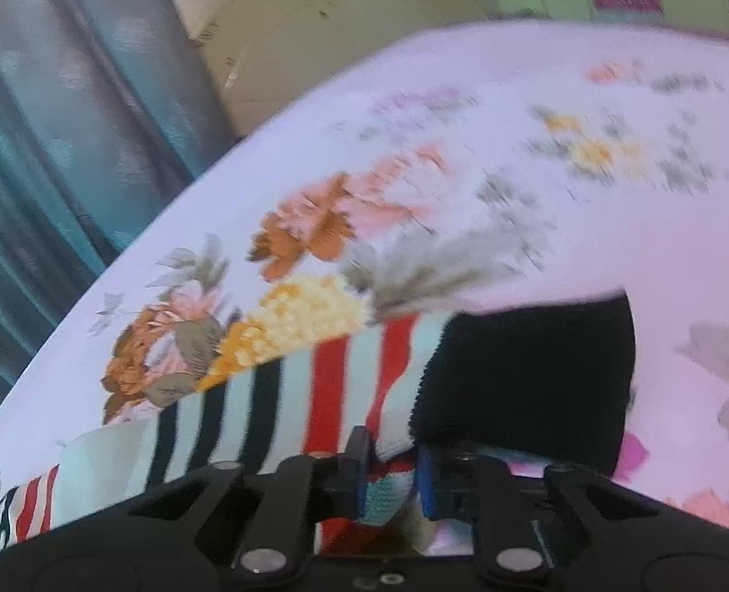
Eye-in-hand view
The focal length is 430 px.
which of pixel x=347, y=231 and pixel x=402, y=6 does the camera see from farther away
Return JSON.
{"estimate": "pixel x=402, y=6"}
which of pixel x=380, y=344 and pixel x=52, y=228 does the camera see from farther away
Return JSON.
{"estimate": "pixel x=52, y=228"}
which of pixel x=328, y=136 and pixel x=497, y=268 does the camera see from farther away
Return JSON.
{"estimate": "pixel x=328, y=136"}
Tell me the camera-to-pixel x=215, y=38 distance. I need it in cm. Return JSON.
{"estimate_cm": 128.4}
